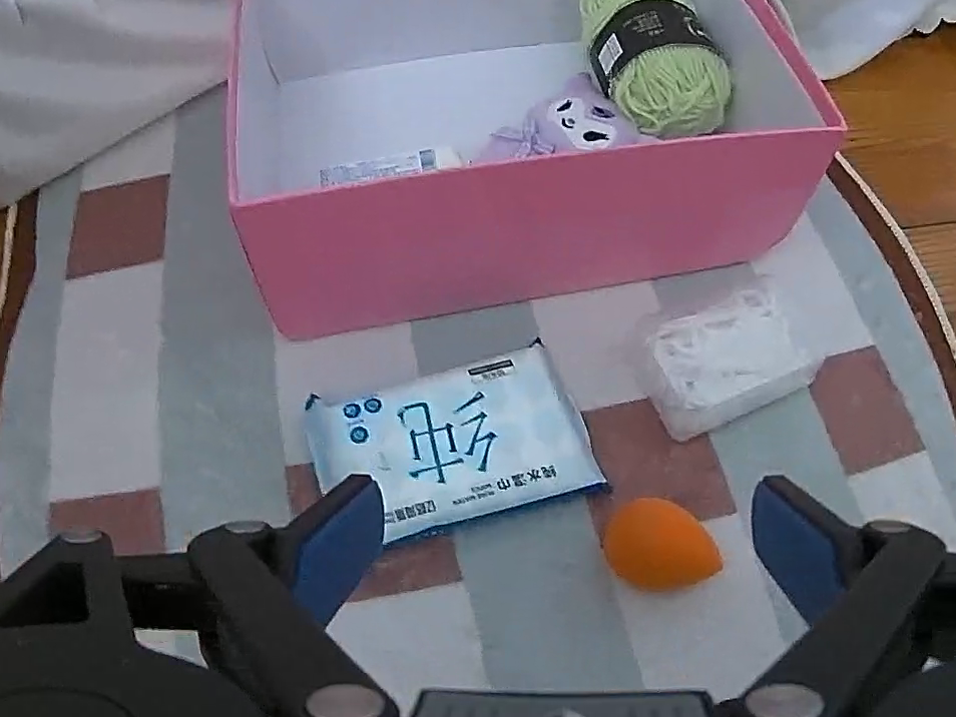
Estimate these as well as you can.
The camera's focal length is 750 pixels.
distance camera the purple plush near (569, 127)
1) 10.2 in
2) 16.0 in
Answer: 2) 16.0 in
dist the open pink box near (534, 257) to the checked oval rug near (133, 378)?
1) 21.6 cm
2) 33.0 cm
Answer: 1) 21.6 cm
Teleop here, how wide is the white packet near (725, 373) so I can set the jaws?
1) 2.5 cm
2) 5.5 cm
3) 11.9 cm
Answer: 2) 5.5 cm
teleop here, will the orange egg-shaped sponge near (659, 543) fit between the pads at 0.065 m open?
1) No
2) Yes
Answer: 2) Yes
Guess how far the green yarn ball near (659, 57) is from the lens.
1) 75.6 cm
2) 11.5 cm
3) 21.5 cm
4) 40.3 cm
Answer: 4) 40.3 cm
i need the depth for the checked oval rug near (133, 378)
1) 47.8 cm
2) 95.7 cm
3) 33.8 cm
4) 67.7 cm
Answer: 3) 33.8 cm
